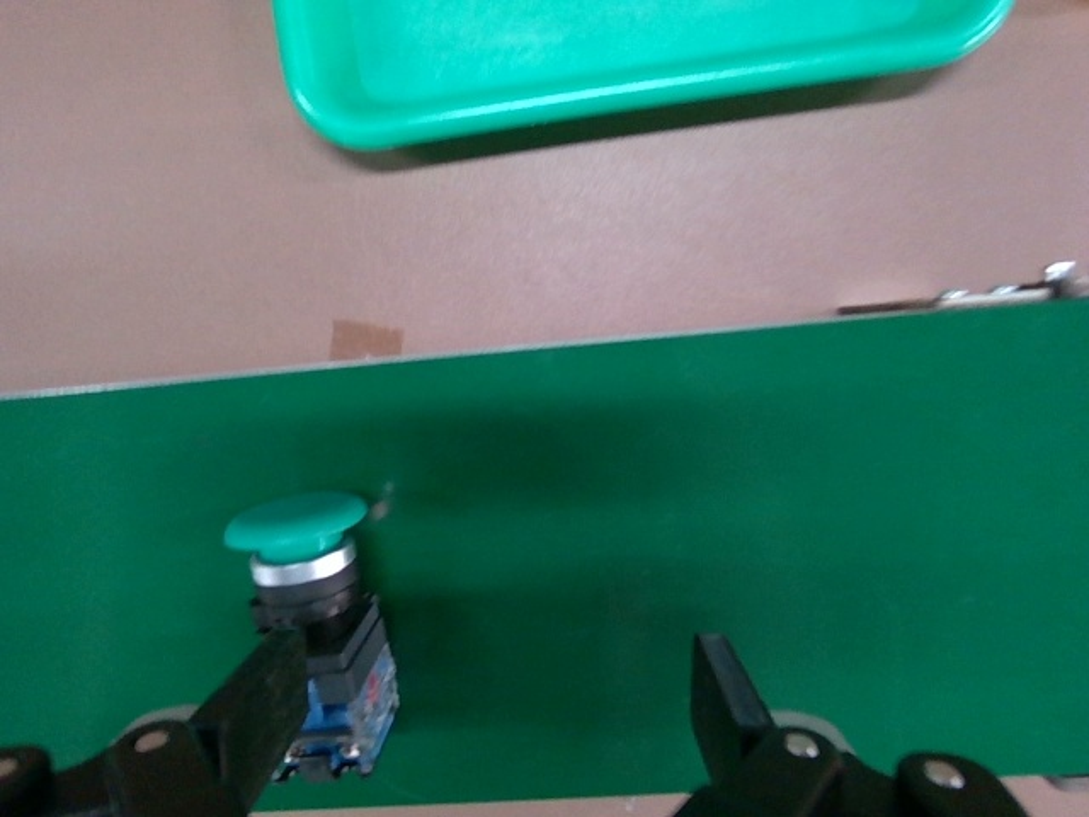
Operator: What's your best estimate of how long the green-capped button is (cm)? A rough figure will do. Spell it out.
Robot: Four centimetres.
Operator: Of the two, the green tray located at [383, 72] and the green-capped button, which is closest to the camera?
Robot: The green-capped button.
Operator: how far the green-capped button located at [296, 528] from the green tray located at [383, 72]
(in cm) A rough figure will do. Spell it out.
Robot: Eighteen centimetres.
